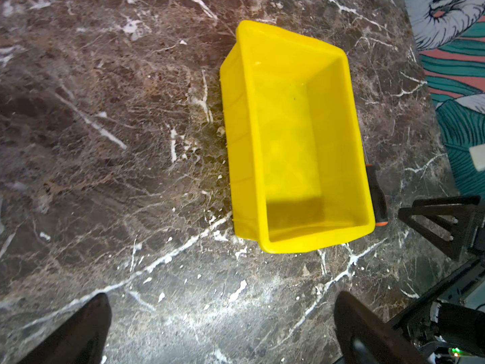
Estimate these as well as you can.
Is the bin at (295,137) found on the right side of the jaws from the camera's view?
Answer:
Yes.
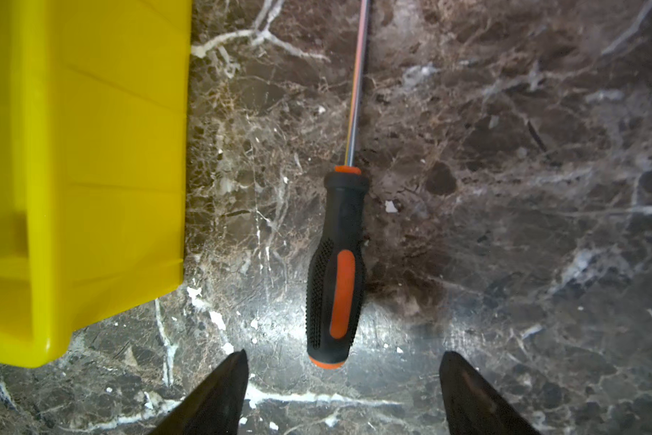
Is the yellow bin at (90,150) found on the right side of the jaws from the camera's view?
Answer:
No.
